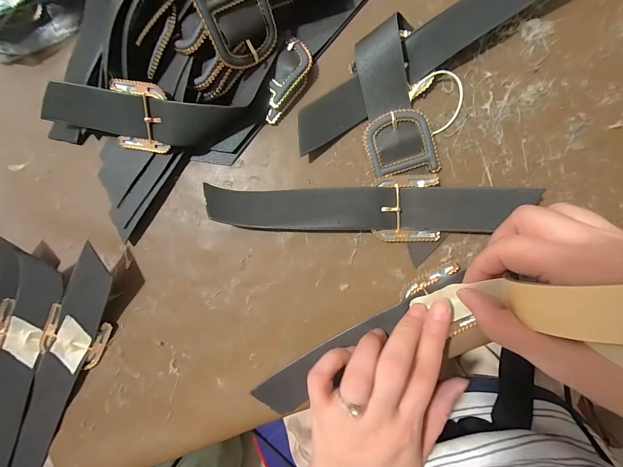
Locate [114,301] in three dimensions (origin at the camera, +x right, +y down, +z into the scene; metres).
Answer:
(-0.161, 0.055, 0.238)

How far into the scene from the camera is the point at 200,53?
0.202 metres

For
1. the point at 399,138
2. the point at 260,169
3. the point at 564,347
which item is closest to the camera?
the point at 564,347

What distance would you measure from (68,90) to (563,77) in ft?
1.154

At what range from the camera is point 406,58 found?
0.209m

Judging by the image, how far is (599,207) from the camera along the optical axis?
200 mm

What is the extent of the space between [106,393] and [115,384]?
0.037 ft

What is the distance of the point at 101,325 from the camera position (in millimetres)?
234

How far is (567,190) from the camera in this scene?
204mm

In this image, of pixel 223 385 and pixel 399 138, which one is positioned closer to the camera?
pixel 399 138

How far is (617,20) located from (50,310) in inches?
18.29

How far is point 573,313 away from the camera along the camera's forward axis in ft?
0.450

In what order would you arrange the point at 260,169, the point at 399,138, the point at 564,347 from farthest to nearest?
the point at 260,169 → the point at 399,138 → the point at 564,347

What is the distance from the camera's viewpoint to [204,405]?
235 mm

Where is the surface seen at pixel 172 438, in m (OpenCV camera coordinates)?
(-0.113, 0.167, 0.237)

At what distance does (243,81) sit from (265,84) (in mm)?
18

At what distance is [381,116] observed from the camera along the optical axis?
21.1cm

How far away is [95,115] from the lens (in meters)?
0.219

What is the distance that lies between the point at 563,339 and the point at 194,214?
0.805 feet

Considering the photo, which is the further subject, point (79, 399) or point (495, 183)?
point (79, 399)

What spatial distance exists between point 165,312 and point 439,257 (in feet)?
0.722

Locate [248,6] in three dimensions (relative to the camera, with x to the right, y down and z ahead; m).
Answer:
(-0.040, -0.147, 0.189)
